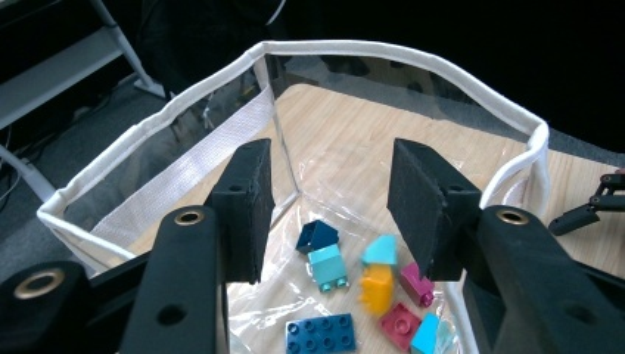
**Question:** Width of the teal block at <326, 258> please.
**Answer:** Around 1.3 inches across.

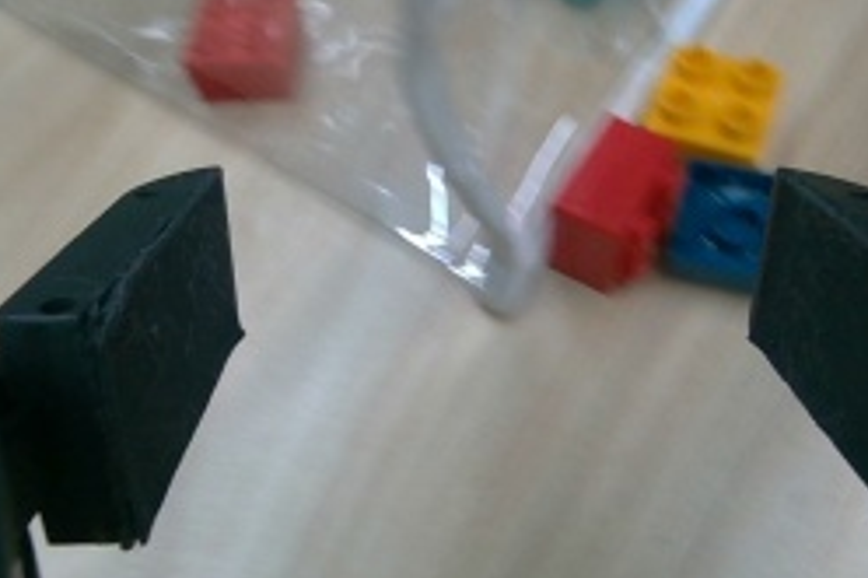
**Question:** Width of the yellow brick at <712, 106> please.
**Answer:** Around 1.2 inches across.

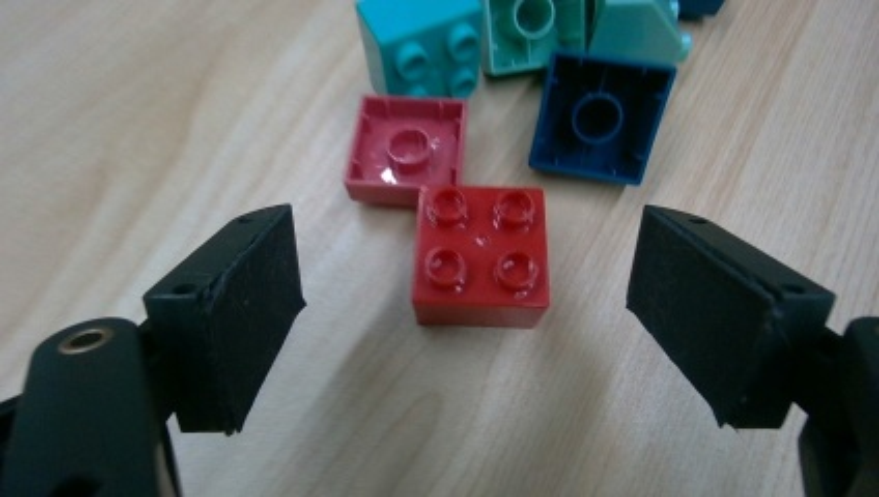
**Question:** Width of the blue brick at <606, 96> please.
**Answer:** Around 1.2 inches across.

